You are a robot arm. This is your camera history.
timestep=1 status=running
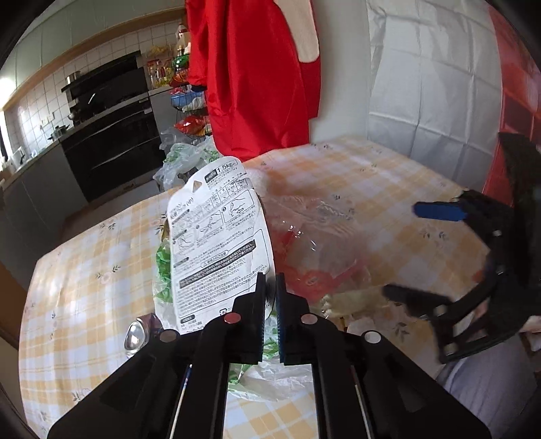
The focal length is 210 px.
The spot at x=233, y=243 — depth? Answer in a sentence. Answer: The camera is 15.9 cm from the spot at x=233, y=243.
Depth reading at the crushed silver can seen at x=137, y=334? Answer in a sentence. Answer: The crushed silver can seen at x=137, y=334 sits about 19.5 cm away.
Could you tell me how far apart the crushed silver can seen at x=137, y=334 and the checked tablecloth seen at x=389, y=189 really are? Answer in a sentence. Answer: I get 52.9 cm.
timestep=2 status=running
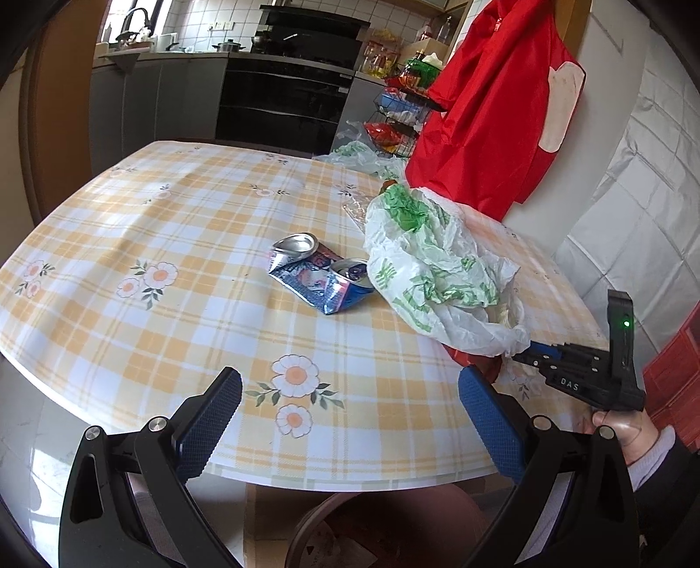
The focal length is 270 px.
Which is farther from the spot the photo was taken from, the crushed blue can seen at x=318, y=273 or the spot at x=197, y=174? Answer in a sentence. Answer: I'd go with the spot at x=197, y=174.
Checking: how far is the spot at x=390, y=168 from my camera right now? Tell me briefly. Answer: 114.8 cm or so.
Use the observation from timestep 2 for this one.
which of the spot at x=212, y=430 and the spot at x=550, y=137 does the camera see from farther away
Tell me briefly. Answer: The spot at x=550, y=137, by depth.
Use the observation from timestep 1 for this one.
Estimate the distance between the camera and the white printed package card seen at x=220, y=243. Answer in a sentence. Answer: The camera is 16.6 cm from the white printed package card seen at x=220, y=243.
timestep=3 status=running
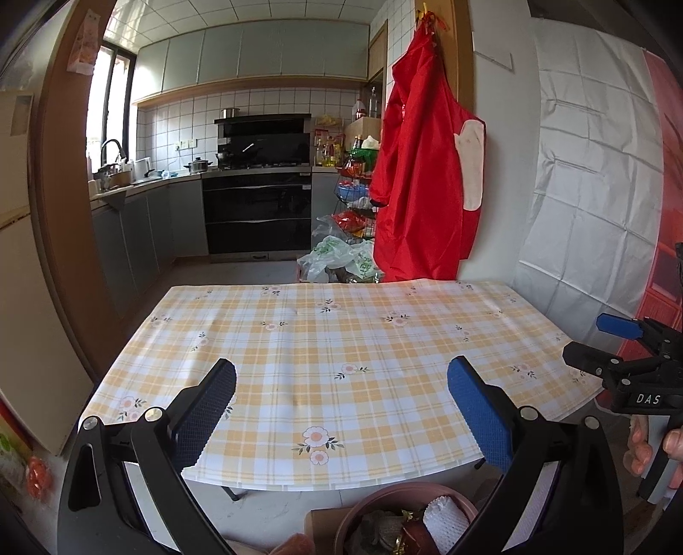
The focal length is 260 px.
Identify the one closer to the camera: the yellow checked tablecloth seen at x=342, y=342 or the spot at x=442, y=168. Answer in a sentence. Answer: The yellow checked tablecloth seen at x=342, y=342 is the nearer one.
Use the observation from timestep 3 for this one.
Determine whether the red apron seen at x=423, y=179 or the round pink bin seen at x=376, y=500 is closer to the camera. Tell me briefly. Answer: Closer: the round pink bin
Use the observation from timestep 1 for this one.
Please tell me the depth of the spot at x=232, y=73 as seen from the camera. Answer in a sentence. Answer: It's about 38.5 cm away.
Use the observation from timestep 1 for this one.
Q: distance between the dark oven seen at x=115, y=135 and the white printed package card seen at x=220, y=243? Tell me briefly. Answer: Looks like 183.6 cm.
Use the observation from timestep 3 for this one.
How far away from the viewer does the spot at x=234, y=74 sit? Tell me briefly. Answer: Close to 160.3 cm.
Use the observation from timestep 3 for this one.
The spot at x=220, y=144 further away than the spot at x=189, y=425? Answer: yes
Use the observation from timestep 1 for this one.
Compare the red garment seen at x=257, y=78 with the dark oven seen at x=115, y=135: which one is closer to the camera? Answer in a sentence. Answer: The nearer one is the red garment.
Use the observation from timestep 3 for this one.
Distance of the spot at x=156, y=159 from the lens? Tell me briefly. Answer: Roughly 204.0 cm.
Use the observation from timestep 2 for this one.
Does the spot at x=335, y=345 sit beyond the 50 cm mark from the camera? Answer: no
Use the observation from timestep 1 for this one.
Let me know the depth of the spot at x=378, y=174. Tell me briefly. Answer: Around 45.4 cm.
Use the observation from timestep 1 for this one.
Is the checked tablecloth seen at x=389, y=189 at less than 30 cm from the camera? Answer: no
